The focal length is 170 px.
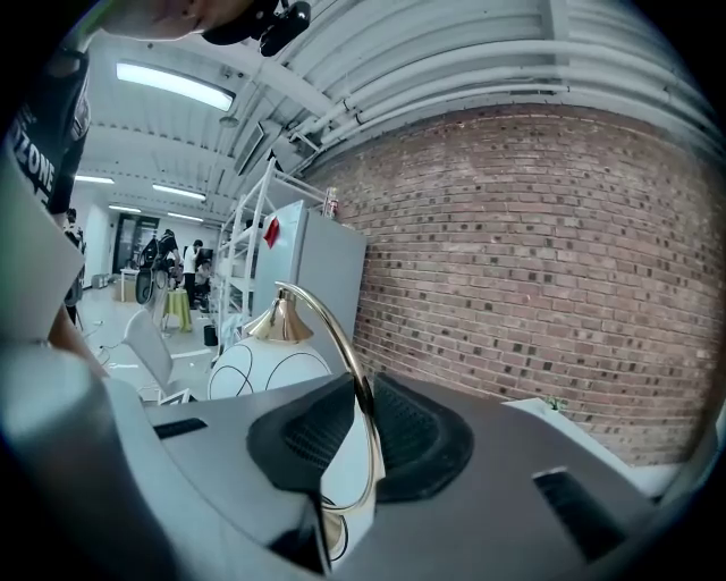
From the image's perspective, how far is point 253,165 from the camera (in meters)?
1.887

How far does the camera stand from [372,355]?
3.892 feet

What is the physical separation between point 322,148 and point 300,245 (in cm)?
140.7

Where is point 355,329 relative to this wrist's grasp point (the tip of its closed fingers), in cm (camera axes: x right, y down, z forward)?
(-5.9, 27.1, 118.5)

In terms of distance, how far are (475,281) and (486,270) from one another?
3.15 inches

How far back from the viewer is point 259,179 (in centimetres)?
230.2

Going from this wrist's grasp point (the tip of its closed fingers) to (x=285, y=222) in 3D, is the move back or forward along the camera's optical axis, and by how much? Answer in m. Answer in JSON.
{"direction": "forward", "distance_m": 0.718}

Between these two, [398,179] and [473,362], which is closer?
[473,362]

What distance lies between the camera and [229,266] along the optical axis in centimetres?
163.2

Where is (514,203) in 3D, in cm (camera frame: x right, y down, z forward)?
(79.6, -44.5, 68.2)

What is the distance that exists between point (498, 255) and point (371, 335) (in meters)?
0.933

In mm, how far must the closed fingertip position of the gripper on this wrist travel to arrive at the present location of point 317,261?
835

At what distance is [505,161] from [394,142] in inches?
34.82

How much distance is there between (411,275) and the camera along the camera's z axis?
1044mm

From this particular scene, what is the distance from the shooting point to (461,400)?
6.8 cm

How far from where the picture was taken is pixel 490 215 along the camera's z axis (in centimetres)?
76.6

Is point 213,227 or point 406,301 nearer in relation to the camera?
point 406,301

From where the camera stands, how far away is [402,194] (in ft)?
3.635

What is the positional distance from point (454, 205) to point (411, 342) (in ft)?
2.836

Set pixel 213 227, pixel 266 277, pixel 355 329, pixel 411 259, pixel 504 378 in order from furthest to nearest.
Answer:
pixel 213 227 → pixel 355 329 → pixel 411 259 → pixel 266 277 → pixel 504 378

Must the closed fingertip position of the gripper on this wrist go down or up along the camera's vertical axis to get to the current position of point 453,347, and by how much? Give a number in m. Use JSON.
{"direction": "down", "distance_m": 0.282}

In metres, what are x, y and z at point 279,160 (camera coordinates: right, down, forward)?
(-1.045, -1.569, 1.707)

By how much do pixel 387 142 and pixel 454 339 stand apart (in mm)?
1605

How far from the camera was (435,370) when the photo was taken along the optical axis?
0.909 metres

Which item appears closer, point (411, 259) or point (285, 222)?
point (285, 222)

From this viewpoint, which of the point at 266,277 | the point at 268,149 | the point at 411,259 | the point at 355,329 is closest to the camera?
the point at 266,277

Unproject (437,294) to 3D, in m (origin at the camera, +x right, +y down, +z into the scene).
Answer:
(0.419, 0.040, 0.938)
